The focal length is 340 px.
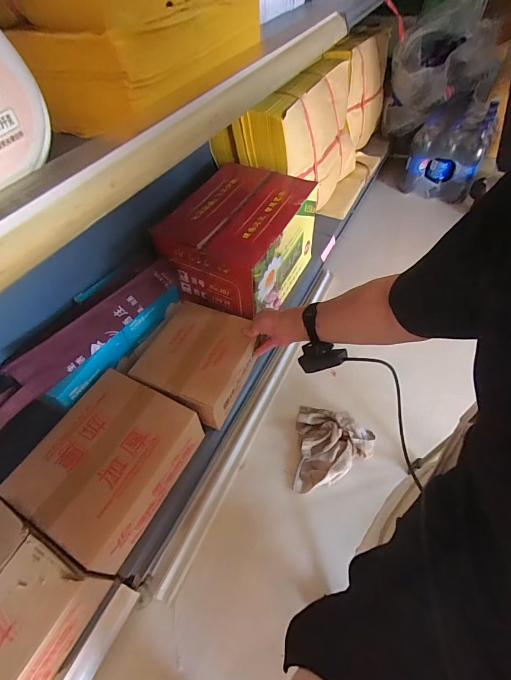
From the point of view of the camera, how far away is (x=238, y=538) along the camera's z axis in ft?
2.143

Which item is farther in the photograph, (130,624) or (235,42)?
(130,624)

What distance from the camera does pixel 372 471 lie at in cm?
69.8

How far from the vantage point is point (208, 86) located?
1.126ft

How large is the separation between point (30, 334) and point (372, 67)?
0.974m

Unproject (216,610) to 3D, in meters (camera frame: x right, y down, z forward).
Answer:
(-0.066, 0.455, 0.598)

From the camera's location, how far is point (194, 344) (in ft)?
2.096

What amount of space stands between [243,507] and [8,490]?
1.289ft

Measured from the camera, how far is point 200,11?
31.6 centimetres

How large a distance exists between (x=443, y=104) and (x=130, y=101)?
0.994 meters

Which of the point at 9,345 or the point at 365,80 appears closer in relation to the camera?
the point at 9,345

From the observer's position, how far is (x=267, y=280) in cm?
65.4

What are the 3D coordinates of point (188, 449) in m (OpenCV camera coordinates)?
(-0.112, 0.179, 0.573)

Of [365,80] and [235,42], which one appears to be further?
[365,80]

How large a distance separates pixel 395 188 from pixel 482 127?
0.272m

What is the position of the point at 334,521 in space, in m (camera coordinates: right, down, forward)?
(0.147, 0.338, 0.661)

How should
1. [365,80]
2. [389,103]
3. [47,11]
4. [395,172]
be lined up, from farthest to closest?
[395,172], [389,103], [365,80], [47,11]

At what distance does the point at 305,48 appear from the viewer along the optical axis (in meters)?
0.445

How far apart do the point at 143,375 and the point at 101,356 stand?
8.3 cm

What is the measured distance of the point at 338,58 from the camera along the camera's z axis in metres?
0.719

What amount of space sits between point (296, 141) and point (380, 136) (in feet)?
1.528

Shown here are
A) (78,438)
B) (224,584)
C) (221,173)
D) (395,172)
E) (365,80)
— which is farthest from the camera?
(395,172)

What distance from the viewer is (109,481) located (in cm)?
49.4
